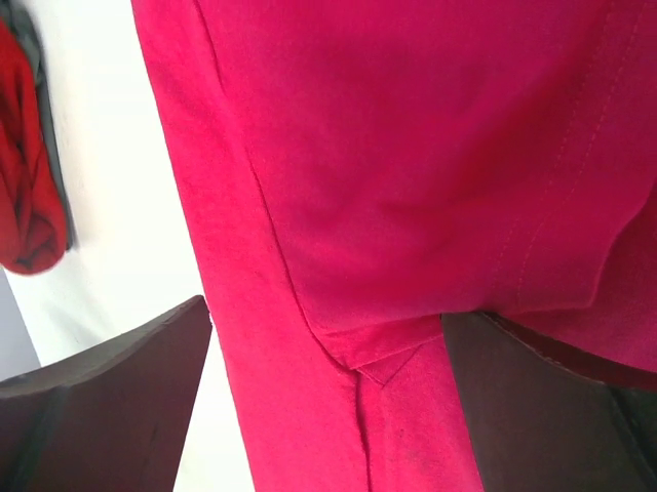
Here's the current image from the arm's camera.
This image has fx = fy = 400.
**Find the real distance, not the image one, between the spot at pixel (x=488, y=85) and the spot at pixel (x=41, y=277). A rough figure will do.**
0.47 m.

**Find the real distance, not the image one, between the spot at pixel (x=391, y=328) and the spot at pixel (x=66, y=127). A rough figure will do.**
0.26 m.

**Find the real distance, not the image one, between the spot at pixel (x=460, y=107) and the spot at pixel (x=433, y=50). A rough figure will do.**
0.02 m.

